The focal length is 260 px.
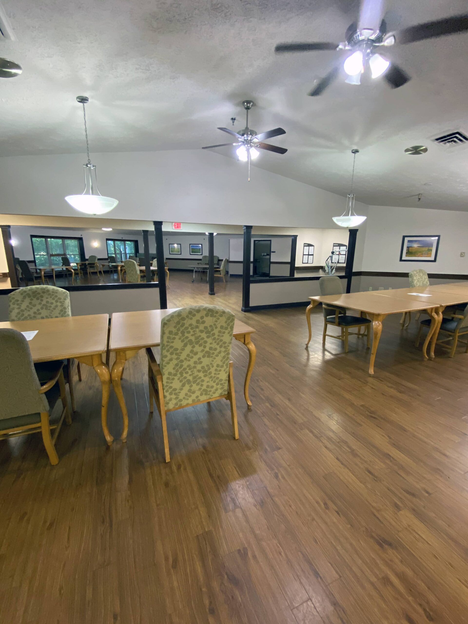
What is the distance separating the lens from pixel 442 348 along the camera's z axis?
12.3ft

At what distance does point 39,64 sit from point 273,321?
427 cm

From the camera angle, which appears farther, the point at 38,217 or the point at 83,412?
the point at 38,217

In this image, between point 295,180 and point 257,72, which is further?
point 295,180

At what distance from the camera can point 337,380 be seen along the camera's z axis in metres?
2.79

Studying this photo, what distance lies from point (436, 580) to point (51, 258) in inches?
433

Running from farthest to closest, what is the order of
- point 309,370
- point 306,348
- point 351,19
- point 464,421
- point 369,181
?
point 369,181
point 306,348
point 309,370
point 464,421
point 351,19

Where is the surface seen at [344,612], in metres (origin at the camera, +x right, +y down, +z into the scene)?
(0.43, 1.18, 1.02)

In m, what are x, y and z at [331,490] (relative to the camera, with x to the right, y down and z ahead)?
(0.57, 1.05, 1.53)

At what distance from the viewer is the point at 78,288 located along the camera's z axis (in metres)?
4.34

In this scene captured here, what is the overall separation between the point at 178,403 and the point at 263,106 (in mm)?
3037

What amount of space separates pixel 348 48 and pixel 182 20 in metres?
1.05

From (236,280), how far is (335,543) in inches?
385

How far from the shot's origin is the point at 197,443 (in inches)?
75.5

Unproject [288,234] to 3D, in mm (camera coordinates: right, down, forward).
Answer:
(1532, -2190, 7305)

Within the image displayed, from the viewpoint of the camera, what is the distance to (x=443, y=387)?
2676 mm

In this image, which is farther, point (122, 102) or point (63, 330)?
point (122, 102)

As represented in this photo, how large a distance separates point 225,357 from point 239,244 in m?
10.3

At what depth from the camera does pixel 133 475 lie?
1621mm

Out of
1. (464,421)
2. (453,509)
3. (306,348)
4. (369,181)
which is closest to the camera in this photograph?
(453,509)

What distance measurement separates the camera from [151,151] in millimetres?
4129

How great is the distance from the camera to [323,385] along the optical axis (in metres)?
2.69

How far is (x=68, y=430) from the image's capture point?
2.03 meters
